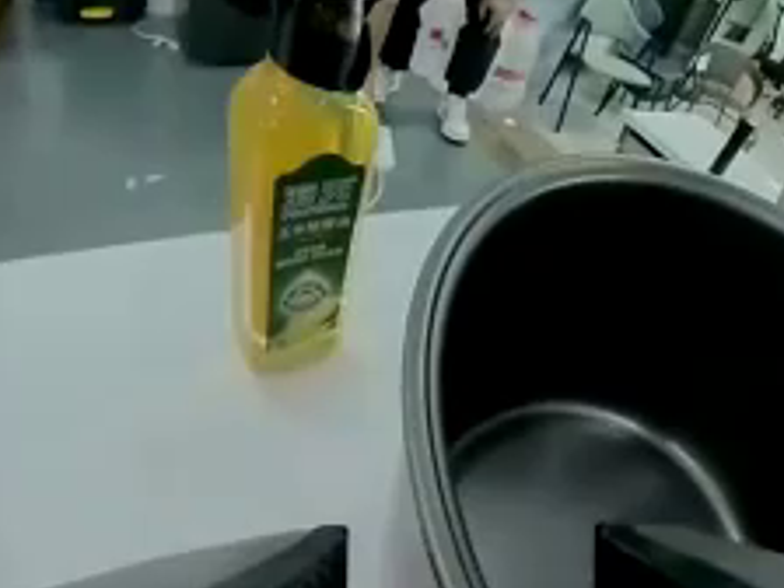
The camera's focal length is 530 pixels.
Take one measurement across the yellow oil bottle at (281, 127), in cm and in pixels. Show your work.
True size ≈ 5.2 cm
Endpoints: (228, 125), (375, 131)
Size in the image = √((375 - 228)² + (131 - 125)²) = 147 px
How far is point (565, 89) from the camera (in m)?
2.990
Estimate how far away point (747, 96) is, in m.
3.410
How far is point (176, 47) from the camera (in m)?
1.890
